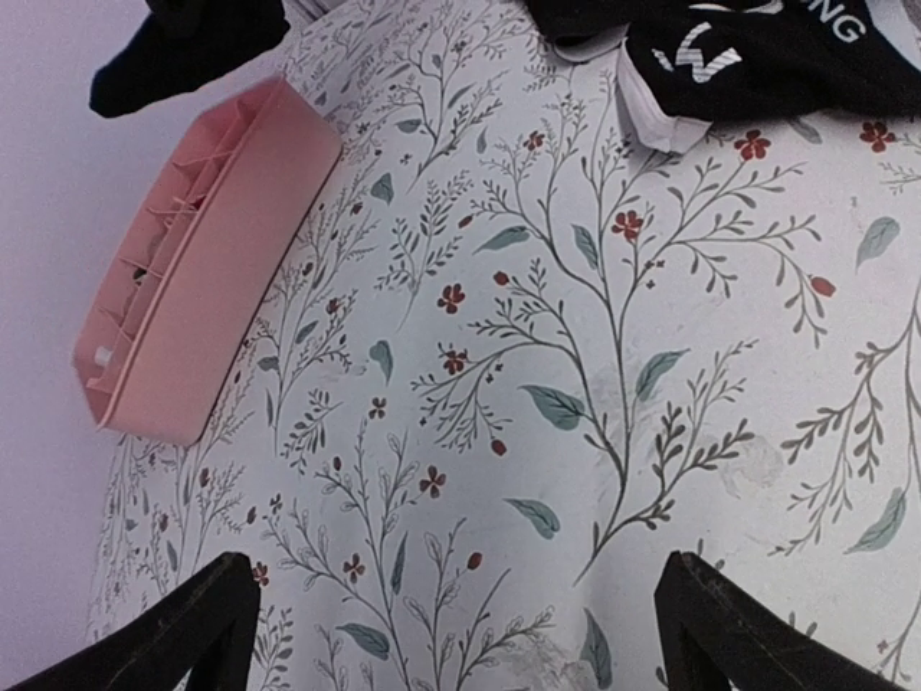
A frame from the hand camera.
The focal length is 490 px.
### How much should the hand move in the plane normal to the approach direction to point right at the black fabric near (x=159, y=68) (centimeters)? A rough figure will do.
14 to the left, 13 up

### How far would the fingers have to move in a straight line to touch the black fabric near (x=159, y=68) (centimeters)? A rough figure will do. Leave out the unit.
24

